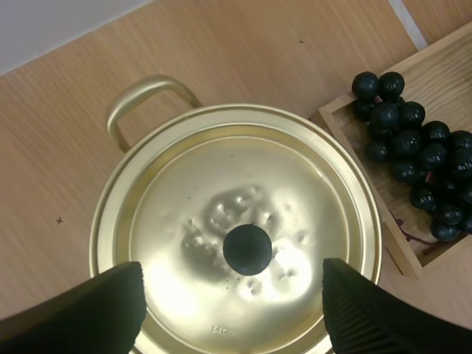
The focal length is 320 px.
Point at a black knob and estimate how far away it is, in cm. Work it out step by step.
Location: (247, 249)
Edges: (247, 224), (247, 275)
Span in the image = 275 - 224 = 51 px
Real span: about 2.6 cm
Depth = focal length * real span / span in the image = 320 * 2.6 / 51 = 16.3 cm
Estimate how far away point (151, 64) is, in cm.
25.7
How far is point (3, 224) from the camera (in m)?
0.237
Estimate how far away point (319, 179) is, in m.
0.201
